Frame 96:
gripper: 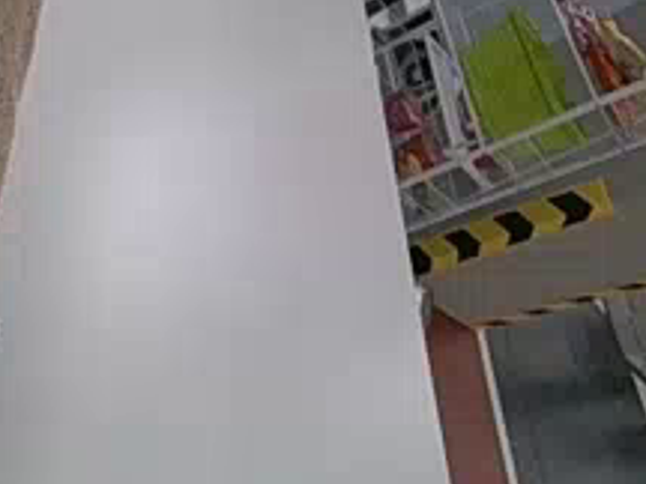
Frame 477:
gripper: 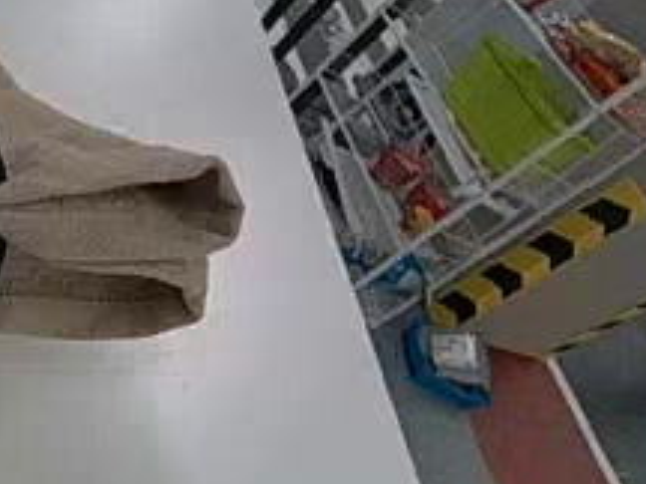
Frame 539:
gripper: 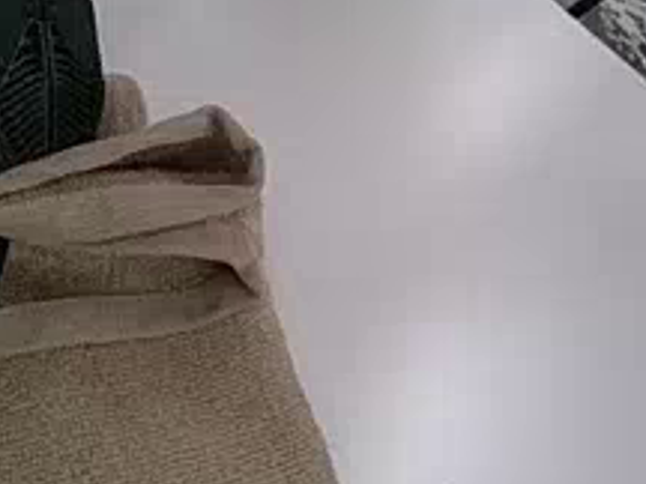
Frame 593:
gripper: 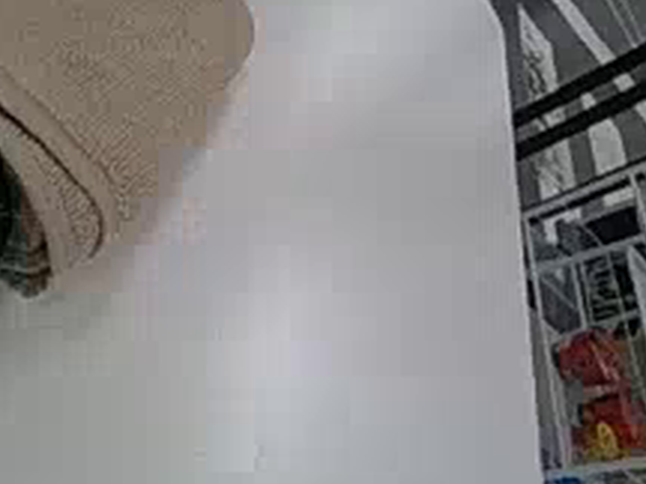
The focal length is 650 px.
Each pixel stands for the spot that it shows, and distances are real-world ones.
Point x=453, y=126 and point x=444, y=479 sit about 28 cm from each other.
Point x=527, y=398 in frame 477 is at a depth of 280 cm.
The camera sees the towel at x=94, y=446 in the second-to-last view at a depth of 21 cm.
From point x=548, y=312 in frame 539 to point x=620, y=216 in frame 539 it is 16 cm.
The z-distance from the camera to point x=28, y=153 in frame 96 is 27 cm.
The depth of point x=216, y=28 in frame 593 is 31 cm.
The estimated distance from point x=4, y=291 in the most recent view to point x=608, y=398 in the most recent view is 156 cm.
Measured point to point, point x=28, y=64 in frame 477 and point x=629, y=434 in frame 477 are 354 cm apart.
